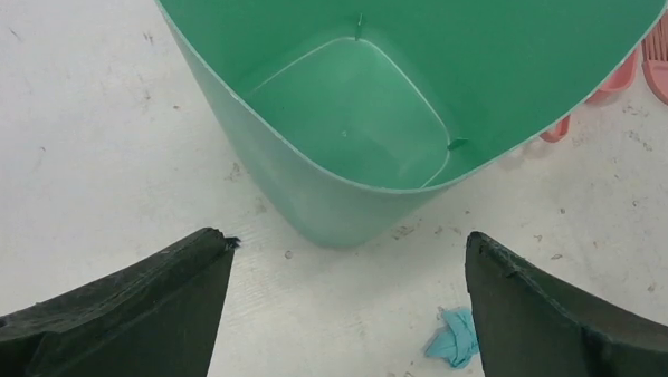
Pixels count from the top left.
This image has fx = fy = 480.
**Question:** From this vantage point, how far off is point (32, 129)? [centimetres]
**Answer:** 43.0 centimetres

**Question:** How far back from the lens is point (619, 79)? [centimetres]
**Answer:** 48.3 centimetres

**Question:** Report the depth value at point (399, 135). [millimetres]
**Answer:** 452 millimetres

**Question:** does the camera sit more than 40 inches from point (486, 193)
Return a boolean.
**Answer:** false

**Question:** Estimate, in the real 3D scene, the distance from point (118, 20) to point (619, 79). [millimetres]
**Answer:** 501 millimetres

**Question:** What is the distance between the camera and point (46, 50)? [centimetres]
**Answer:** 45.0 centimetres

